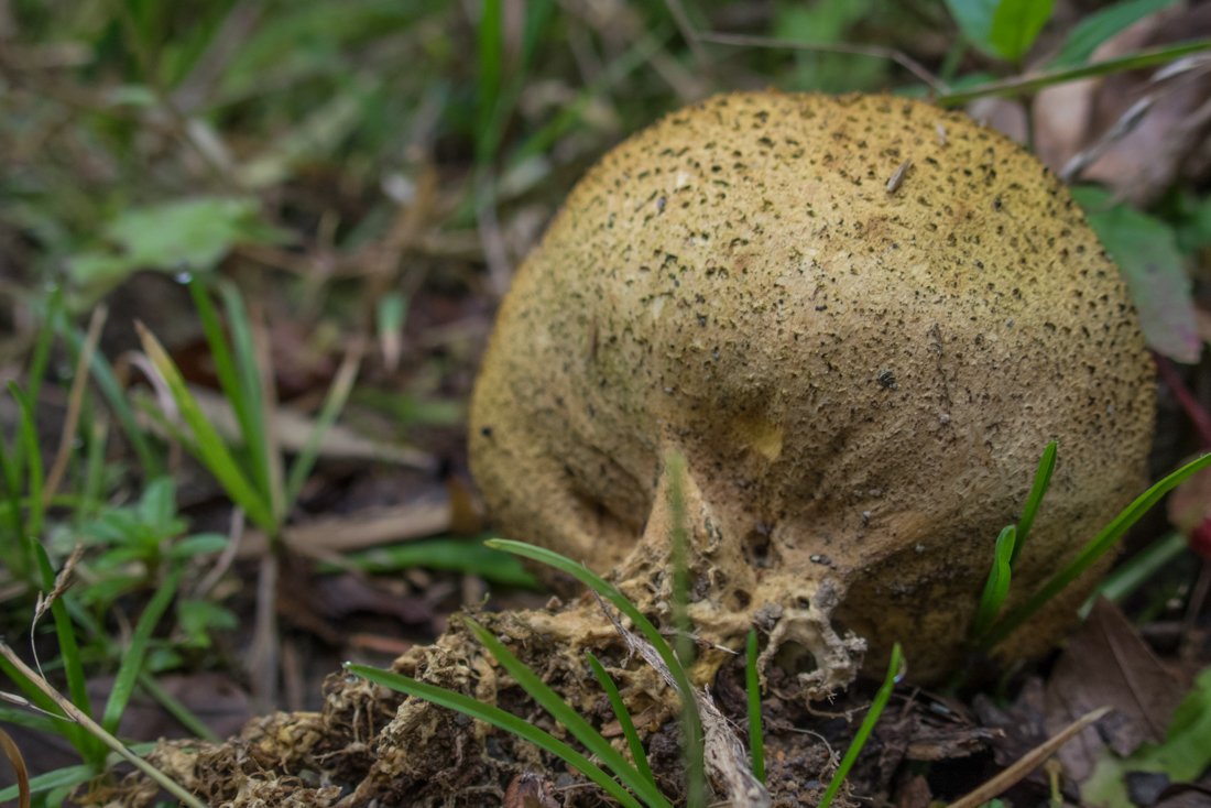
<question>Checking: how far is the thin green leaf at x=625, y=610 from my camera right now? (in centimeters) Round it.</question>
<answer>10 centimeters</answer>
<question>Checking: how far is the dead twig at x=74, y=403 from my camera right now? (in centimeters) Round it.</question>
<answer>17 centimeters</answer>
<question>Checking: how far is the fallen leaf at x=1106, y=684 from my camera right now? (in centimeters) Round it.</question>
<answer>13 centimeters</answer>
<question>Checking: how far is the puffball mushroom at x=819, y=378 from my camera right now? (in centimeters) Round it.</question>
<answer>11 centimeters</answer>
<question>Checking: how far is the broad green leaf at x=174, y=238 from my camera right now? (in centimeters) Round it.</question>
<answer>20 centimeters</answer>
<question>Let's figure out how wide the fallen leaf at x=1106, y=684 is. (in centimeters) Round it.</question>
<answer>2 centimeters</answer>
